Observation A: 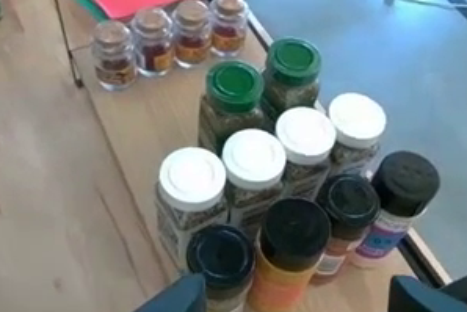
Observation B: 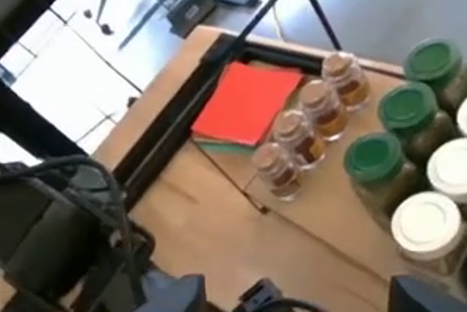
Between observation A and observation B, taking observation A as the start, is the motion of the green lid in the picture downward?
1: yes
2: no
1
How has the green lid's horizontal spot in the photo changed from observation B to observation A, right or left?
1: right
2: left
2
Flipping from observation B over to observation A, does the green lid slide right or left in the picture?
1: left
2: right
1
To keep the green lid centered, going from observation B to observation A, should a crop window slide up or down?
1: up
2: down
1
